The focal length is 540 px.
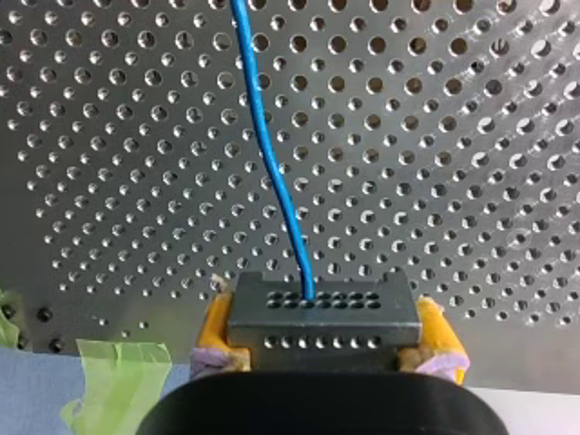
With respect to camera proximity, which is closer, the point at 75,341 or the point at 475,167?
the point at 475,167

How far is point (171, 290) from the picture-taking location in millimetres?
376

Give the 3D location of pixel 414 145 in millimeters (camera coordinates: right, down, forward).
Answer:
(68, -39, 297)

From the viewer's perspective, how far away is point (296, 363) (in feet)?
0.38

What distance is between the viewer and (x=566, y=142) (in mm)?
283

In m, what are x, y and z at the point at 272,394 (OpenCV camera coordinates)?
(-0.002, 0.025, 0.076)

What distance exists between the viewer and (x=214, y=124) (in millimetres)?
308

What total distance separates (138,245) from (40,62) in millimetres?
122

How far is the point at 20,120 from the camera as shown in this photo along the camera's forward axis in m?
0.33

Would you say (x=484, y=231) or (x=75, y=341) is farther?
(x=75, y=341)

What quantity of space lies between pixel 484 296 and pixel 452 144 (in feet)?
0.35

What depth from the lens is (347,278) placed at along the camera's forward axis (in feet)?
1.15

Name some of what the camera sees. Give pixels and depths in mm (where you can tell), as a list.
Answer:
- blue cable [270,154]
- dark connector [319,314]: 115 mm
- perforated table [519,182]: 298 mm

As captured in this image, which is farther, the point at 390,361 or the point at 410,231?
the point at 410,231

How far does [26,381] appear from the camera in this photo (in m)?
0.55

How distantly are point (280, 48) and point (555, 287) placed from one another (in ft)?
0.71

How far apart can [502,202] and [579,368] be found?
14.2 cm

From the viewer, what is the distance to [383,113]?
29.1 centimetres
